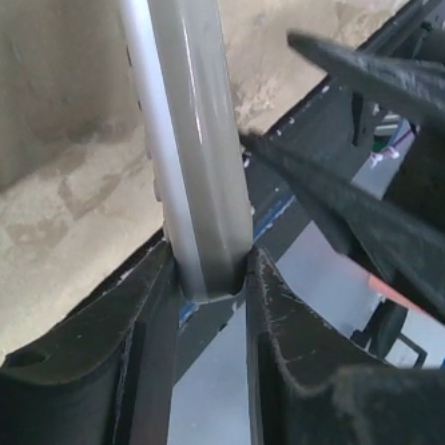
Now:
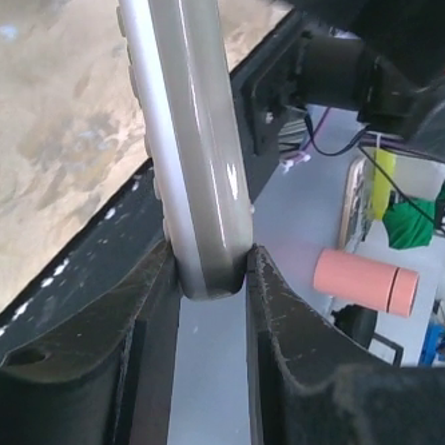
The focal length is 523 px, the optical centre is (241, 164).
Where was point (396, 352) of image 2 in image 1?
[419, 354]
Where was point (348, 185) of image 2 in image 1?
hidden
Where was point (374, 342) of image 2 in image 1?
[399, 342]
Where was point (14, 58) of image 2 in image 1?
hidden
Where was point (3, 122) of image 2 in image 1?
hidden
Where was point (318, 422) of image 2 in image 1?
on the gripper
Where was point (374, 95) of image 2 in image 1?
out of view
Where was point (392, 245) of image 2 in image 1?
hidden
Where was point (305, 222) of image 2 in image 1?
hidden
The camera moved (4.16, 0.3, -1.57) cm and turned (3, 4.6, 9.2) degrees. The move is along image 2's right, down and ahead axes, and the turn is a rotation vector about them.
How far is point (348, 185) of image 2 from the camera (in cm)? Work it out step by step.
Match in image 1: hidden, so can't triangulate
Depth by eye ≈ 78.8 cm
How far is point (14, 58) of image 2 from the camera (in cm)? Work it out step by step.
Match in image 1: hidden, so can't triangulate
Depth by eye ≈ 20.6 cm
